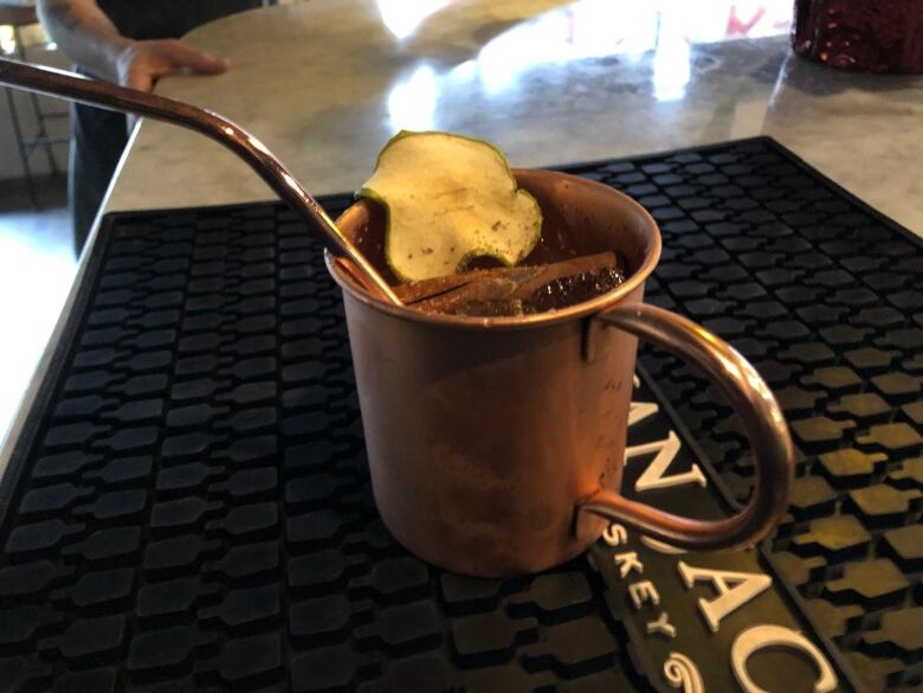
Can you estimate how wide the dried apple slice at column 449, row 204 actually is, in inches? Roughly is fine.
Roughly 2 in.
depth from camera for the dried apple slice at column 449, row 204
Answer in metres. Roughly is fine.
Roughly 0.40 m.
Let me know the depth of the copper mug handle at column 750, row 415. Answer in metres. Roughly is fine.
Roughly 0.31 m.
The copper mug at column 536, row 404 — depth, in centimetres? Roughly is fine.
Roughly 35 cm.
